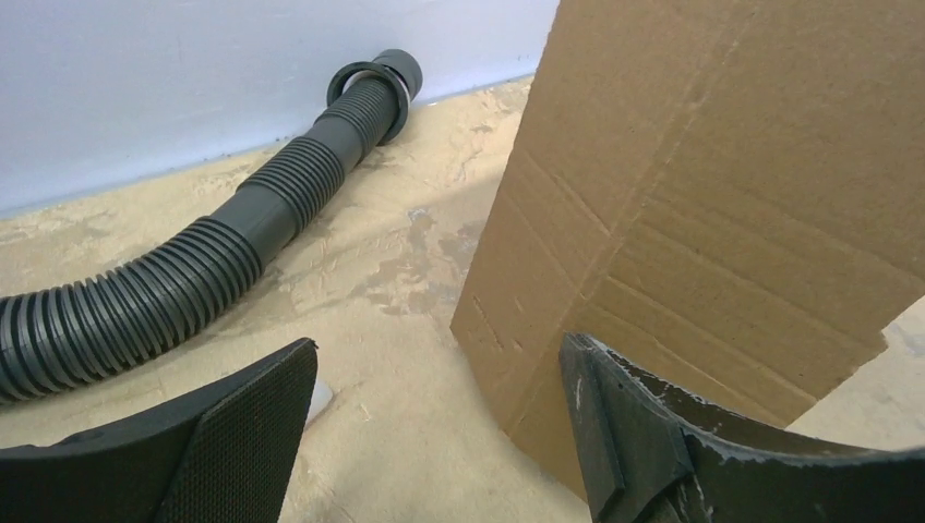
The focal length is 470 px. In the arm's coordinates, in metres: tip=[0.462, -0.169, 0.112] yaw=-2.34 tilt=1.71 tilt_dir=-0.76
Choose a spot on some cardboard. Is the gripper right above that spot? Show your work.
Cardboard: pixel (701, 234)
Going straight down, the gripper lands at: (427, 483)
Gap right in the picture ≈ 0.062 m
Gap up in the picture ≈ -0.002 m
Picture right, in the arm's axes = (cos(yaw), sin(yaw)) = (cos(-2.34), sin(-2.34)) = (-0.696, -0.718)
Picture up, in the arm's axes = (-sin(yaw), cos(yaw)) = (0.718, -0.696)
Move = gap right * picture right + gap up * picture up = 0.062 * (-0.696, -0.718) + (-0.002) * (0.718, -0.696) = (-0.045, -0.043) m
New position = tip + move = (0.462, -0.169) + (-0.045, -0.043) = (0.417, -0.212) m
Length of the move = sqrt((-0.045)^2 + (-0.043)^2) = 0.062 m
Lined up (within 0.02 m)? 0.062 >= 0.02, so no
